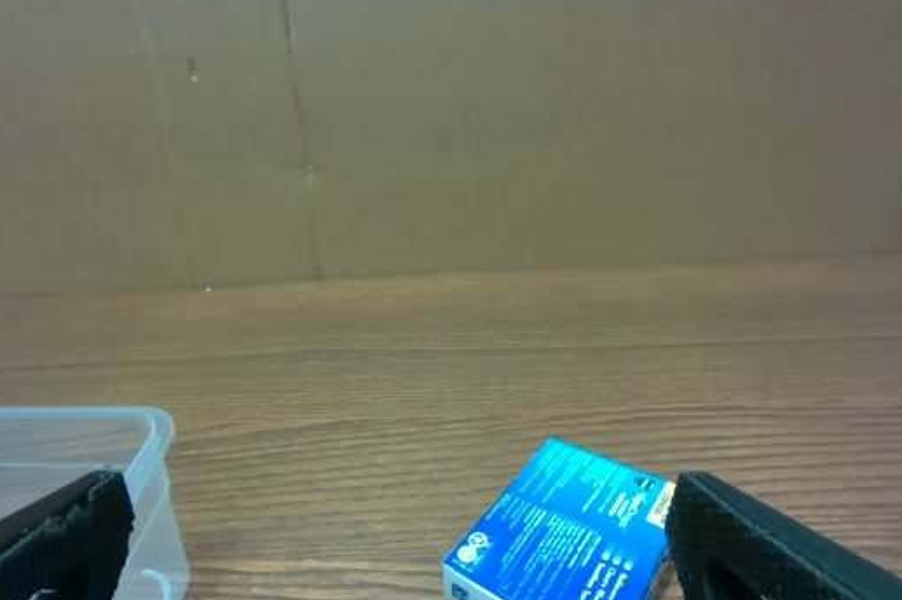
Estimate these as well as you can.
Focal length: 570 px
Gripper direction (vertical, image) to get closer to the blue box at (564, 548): down.
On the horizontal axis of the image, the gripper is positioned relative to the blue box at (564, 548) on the left.
